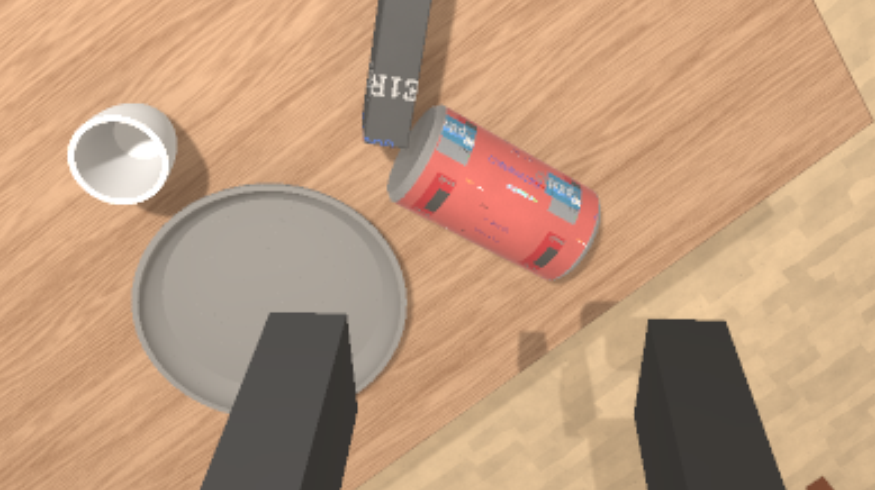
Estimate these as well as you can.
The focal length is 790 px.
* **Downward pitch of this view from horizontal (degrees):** 65
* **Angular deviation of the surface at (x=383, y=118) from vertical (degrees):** 90
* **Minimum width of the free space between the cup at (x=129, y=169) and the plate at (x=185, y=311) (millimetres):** 24
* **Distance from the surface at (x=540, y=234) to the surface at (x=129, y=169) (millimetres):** 248
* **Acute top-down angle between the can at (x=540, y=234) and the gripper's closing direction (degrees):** 32
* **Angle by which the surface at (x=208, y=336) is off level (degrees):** 0
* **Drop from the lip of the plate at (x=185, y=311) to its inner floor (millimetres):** 16
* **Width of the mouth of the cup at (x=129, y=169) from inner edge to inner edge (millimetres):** 44
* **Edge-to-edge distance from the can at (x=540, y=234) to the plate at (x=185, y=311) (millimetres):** 25
